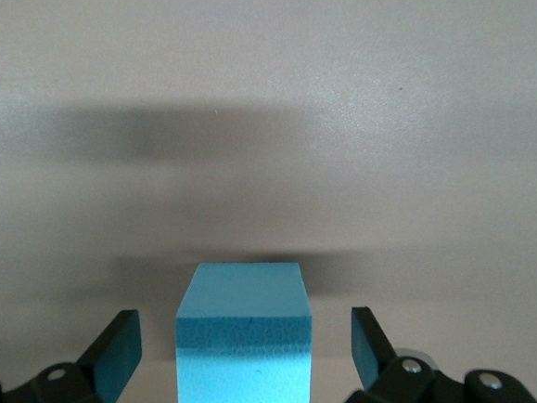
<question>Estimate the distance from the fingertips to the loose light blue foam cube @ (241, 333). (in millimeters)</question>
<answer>11 mm.</answer>
